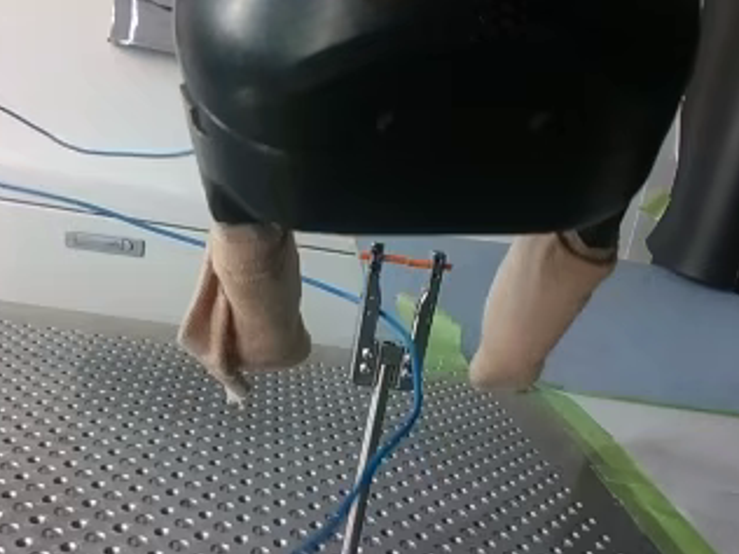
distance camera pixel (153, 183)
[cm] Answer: The estimated depth of pixel (153, 183) from the camera is 131.5 centimeters.
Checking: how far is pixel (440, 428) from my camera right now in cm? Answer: Looking through the camera, pixel (440, 428) is about 56.6 centimeters away.
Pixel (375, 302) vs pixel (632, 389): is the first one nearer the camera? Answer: Yes.
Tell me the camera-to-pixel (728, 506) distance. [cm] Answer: The depth of pixel (728, 506) is 54.1 centimeters.
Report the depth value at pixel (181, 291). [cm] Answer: The camera sees pixel (181, 291) at a depth of 112.0 centimeters.
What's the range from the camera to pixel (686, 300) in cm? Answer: From the lens, pixel (686, 300) is about 114.6 centimeters away.
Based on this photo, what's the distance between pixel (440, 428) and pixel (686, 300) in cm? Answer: Pixel (440, 428) and pixel (686, 300) sit about 73.8 centimeters from each other.
